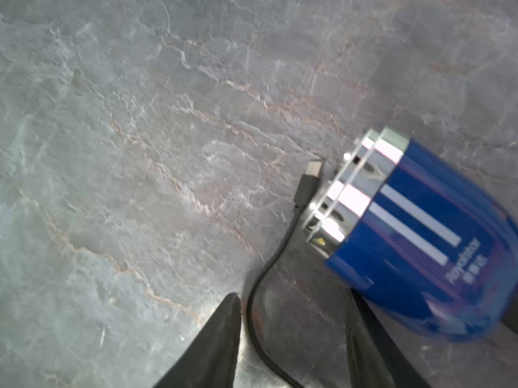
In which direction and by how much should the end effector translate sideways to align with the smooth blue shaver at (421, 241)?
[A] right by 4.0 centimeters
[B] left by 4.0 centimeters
A
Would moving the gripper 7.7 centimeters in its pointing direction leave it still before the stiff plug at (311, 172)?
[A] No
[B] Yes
A
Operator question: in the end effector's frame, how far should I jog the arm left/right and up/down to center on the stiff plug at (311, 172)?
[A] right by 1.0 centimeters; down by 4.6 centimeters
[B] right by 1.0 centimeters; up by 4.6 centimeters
B
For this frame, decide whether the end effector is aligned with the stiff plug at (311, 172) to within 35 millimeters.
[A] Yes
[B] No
B
